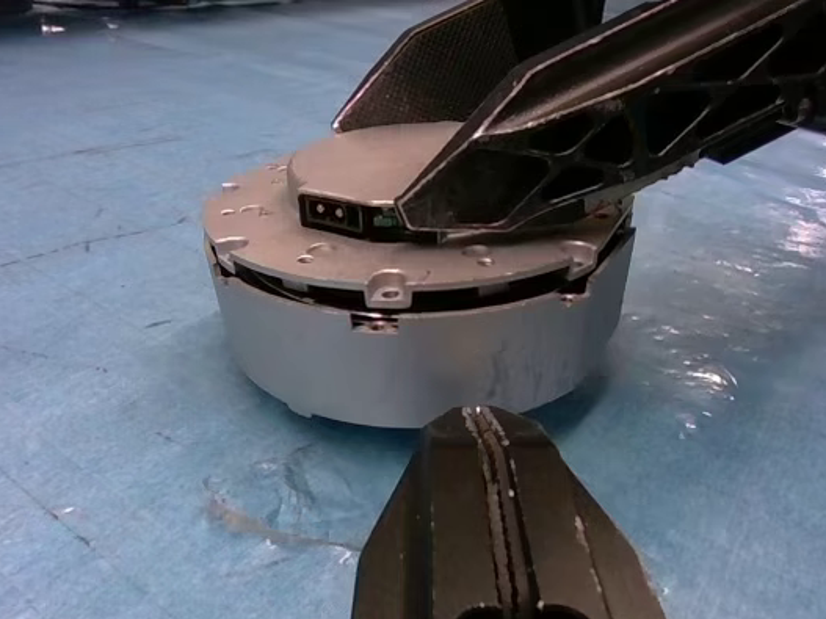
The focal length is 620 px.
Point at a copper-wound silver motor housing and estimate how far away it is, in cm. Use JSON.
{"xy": [361, 329], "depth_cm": 10.8}
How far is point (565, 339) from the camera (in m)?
0.12
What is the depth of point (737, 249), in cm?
22.2
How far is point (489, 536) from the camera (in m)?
0.07
